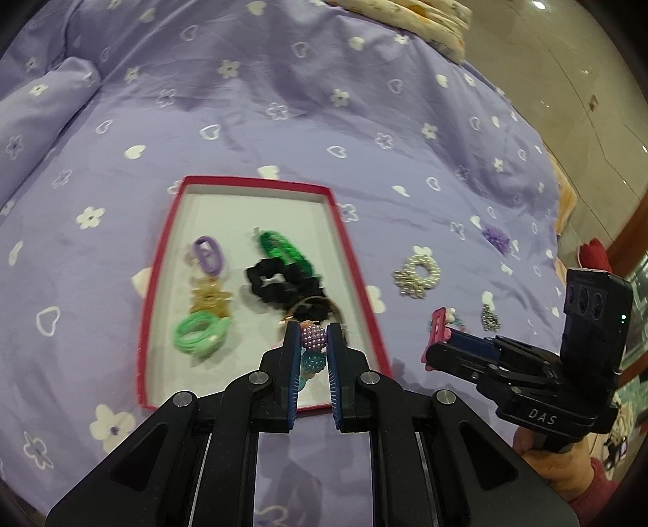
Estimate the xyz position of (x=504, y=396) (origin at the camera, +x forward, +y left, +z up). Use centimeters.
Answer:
(9.9, -11.2, -7.6)

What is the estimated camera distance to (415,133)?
512mm

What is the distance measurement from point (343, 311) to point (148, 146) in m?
0.409

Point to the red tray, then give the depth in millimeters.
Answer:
[356, 278], 271 millimeters

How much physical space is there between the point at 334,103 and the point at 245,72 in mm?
198

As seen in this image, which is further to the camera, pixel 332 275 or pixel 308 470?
pixel 332 275

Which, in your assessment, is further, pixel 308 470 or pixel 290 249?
pixel 290 249

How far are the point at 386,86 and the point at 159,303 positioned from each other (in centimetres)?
60.5

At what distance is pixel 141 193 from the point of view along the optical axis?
27.7 centimetres

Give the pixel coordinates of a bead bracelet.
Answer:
[312, 350]

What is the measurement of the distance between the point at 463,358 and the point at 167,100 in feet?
1.954

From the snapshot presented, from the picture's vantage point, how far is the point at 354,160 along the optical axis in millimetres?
446

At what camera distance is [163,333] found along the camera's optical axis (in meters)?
0.194

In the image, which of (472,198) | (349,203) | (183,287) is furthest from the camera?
(472,198)

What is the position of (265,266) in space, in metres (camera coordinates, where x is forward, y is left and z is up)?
(0.236, 0.045, 0.000)

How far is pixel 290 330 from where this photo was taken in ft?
0.361

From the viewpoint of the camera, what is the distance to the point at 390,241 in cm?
36.0

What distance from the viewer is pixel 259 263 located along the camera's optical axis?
236 millimetres

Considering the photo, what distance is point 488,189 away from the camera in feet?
1.835
